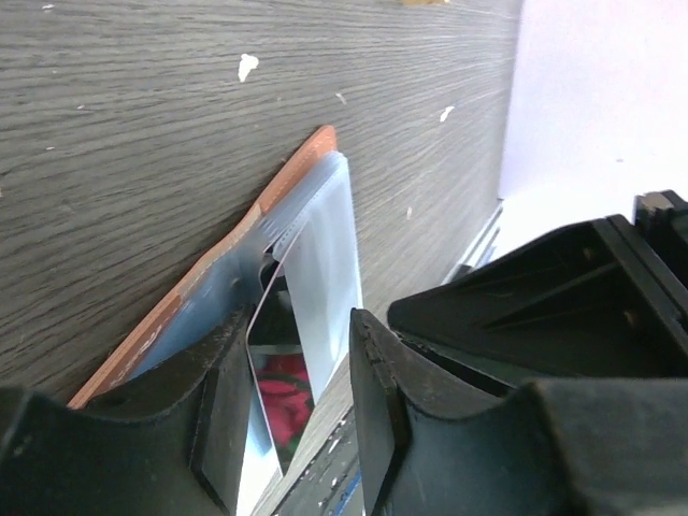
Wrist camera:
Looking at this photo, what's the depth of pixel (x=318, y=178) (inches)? 6.9 inches
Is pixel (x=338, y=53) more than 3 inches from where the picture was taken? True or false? true
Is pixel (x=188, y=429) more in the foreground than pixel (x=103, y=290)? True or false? true
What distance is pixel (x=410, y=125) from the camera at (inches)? 11.1 inches
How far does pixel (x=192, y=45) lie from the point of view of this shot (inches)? 4.7 inches
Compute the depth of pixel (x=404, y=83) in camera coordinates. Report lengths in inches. 10.2 inches
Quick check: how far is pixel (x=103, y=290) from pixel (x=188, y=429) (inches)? 2.3 inches
